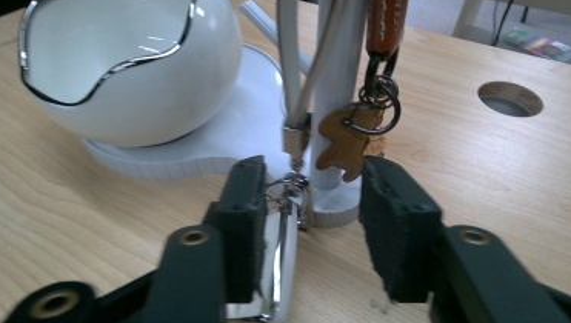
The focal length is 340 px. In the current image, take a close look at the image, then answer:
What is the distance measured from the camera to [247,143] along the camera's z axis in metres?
0.23

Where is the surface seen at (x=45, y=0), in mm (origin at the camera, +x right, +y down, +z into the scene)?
(-155, -104, 216)

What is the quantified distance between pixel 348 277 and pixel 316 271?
1.7cm

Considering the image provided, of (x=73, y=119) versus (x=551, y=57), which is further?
(x=551, y=57)

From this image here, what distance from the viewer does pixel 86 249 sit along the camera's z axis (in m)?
0.19

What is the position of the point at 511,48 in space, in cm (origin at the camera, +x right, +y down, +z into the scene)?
(105.6, -52.8, 155.1)

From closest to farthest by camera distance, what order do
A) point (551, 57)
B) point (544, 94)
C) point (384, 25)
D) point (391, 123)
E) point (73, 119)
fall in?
point (384, 25), point (391, 123), point (73, 119), point (544, 94), point (551, 57)

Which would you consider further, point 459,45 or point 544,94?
point 459,45

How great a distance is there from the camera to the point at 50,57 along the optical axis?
220mm

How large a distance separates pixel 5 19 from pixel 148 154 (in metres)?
0.35

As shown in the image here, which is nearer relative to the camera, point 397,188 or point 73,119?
point 397,188

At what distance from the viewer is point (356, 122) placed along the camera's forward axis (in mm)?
159

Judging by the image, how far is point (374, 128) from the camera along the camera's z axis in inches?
6.56

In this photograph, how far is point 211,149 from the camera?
0.23 meters

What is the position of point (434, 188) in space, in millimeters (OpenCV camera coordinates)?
(97, 18, 216)

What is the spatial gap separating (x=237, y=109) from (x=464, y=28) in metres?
1.38

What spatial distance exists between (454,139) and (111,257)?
0.24 meters

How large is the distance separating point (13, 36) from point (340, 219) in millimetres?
422

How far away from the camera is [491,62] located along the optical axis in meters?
0.32

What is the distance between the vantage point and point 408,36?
1.161ft

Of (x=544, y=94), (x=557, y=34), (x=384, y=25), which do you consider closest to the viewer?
(x=384, y=25)

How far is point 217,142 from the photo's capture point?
0.760 feet

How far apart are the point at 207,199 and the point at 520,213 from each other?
0.20 metres
